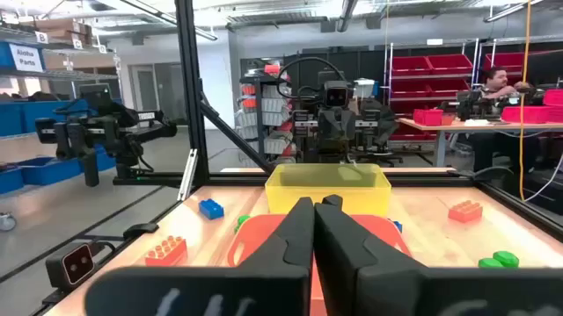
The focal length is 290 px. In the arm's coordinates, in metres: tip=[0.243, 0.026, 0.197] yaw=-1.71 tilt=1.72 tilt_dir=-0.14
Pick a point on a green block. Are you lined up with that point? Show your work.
Green block: at (505, 257)
Spot straight below the gripper: below the picture
Gap right in the picture ≈ 0.267 m
Gap up in the picture ≈ 0.222 m
Picture right, in the arm's axes = (cos(yaw), sin(yaw)) = (cos(-1.71), sin(-1.71)) = (-0.139, -0.990)
Picture up, in the arm's axes = (-sin(yaw), cos(yaw)) = (0.990, -0.139)
Move = gap right × picture right + gap up × picture up = 0.267 × (-0.139, -0.990) + 0.222 × (0.990, -0.139) = (0.183, -0.295) m
Target = tip + move = (0.243, 0.026) + (0.183, -0.295) = (0.426, -0.269) m
Length of the move = √(0.183² + (-0.295)²) = 0.347 m
Lined up (within 0.02 m)? 0.347 ≥ 0.02, so no
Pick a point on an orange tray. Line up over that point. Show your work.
Orange tray: at (259, 226)
Spot straight below the gripper: below the picture
Gap right in the picture ≈ -0.050 m
Gap up in the picture ≈ 0.276 m
Picture right, in the arm's axes = (cos(yaw), sin(yaw)) = (cos(-1.71), sin(-1.71)) = (-0.139, -0.990)
Picture up, in the arm's axes = (-sin(yaw), cos(yaw)) = (0.990, -0.139)
Move = gap right × picture right + gap up × picture up = -0.050 × (-0.139, -0.990) + 0.276 × (0.990, -0.139) = (0.280, 0.011) m
Target = tip + move = (0.243, 0.026) + (0.280, 0.011) = (0.523, 0.037) m
Length of the move = √(0.280² + 0.011²) = 0.280 m
Lined up before the move (within 0.02 m)? 0.280 ≥ 0.02, so no
